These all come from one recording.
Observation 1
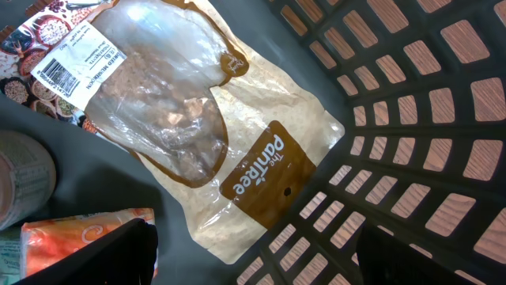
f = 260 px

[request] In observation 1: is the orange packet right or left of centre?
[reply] left
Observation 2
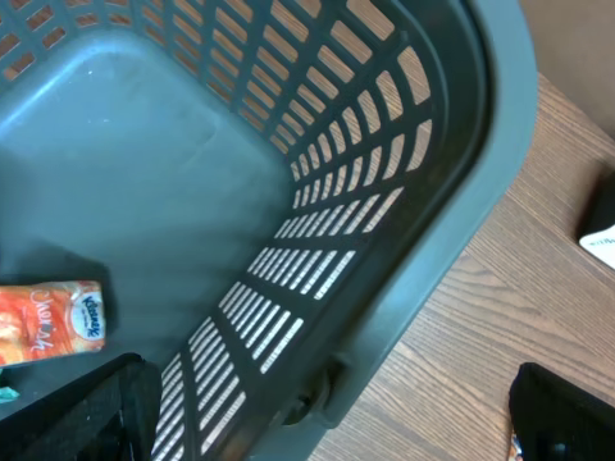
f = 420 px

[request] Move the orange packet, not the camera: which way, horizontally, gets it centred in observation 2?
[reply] right
